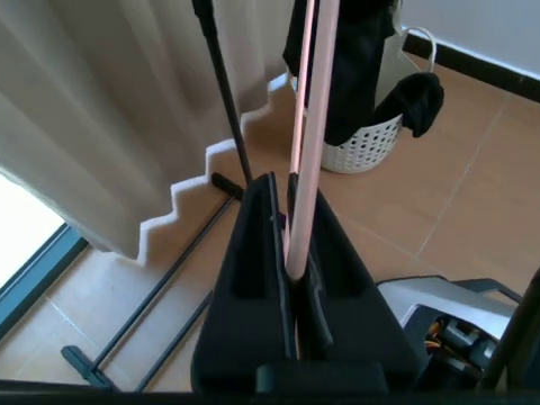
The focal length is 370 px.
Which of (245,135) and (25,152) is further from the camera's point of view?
(245,135)

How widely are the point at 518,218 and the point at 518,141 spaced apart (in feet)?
1.068

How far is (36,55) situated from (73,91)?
11.3 cm

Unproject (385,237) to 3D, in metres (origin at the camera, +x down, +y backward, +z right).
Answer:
(0.120, -1.271, 0.390)

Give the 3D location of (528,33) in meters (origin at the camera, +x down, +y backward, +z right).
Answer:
(-0.589, -1.318, 0.895)

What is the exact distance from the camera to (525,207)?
127.5cm

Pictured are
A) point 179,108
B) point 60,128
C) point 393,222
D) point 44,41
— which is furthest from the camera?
point 393,222

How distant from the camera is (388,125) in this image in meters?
1.117

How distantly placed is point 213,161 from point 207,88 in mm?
344

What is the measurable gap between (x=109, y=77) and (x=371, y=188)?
3.064ft

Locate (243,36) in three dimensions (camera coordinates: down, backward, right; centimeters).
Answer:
(-53.4, -118.4, -8.6)

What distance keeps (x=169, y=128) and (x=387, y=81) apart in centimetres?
77.6

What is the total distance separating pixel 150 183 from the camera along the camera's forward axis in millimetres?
1156

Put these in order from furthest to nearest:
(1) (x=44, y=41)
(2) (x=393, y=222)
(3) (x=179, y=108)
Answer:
(2) (x=393, y=222) > (3) (x=179, y=108) > (1) (x=44, y=41)

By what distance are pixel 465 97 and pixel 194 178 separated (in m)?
1.128

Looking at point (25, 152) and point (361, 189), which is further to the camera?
point (361, 189)

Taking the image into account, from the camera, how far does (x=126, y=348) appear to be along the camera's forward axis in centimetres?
115.4

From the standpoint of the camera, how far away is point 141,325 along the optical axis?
3.889ft

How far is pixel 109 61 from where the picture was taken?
2.765 ft

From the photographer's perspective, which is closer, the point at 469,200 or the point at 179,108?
the point at 179,108

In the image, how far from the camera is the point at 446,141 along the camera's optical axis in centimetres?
142.6

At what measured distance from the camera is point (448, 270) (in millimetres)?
1197

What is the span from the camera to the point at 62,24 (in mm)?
716
